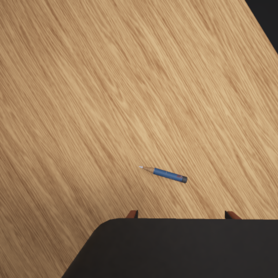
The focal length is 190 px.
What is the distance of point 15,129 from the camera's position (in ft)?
1.301

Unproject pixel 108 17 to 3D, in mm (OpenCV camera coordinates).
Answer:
(-56, -226, 365)

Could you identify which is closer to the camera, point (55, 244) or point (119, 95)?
point (119, 95)

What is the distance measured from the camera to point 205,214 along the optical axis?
0.354 metres

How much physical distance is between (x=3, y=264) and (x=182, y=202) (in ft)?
1.240

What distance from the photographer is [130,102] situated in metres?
0.365

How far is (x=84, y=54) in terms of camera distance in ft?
1.226

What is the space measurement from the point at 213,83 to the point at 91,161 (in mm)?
271

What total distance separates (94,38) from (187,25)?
0.567 ft

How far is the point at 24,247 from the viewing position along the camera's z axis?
0.403 m

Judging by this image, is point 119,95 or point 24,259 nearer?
point 119,95

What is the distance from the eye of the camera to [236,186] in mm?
345

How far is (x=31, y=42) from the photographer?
386mm

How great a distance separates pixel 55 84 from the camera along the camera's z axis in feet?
1.256

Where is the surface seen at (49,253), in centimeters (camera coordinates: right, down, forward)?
(-17.5, 22.5, 39.7)

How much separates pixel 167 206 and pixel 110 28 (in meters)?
0.350
